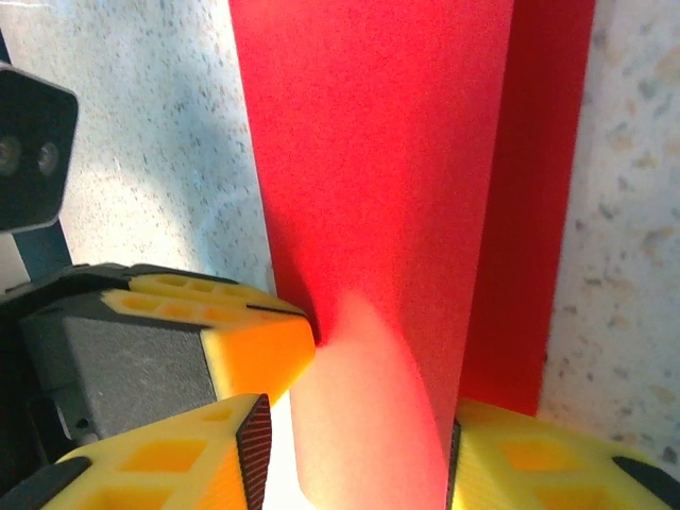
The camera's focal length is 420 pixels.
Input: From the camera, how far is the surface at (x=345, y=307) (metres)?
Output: 0.122 m.
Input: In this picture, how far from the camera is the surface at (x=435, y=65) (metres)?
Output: 0.079 m.
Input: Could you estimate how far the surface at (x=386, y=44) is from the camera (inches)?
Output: 3.4 in.
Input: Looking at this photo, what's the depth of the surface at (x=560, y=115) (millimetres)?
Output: 68 mm.
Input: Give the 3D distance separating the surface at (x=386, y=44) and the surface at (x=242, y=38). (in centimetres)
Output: 5.4 cm.
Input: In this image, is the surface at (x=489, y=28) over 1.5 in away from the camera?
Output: Yep.
